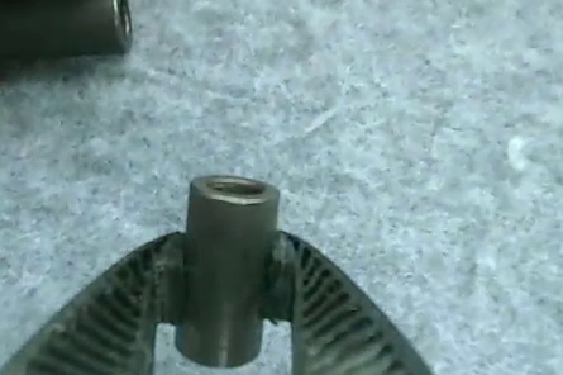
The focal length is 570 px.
Q1. length the short black cylindrical sleeve please
A1. Maybe 3.7cm.

Q2. Can you estimate how wide the short black cylindrical sleeve actually is?
A2. It's about 1.6cm across.

